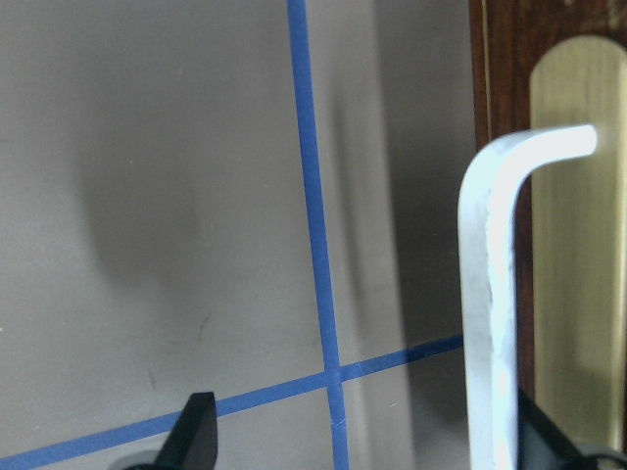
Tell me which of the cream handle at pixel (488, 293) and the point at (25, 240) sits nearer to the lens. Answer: cream handle at pixel (488, 293)
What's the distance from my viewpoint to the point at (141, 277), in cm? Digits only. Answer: 22.9
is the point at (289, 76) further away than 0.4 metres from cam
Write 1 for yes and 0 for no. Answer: 0
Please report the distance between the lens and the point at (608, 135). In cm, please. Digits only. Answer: 12.4
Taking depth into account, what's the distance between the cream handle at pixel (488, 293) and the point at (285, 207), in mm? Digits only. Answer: 143
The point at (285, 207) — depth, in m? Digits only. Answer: 0.249
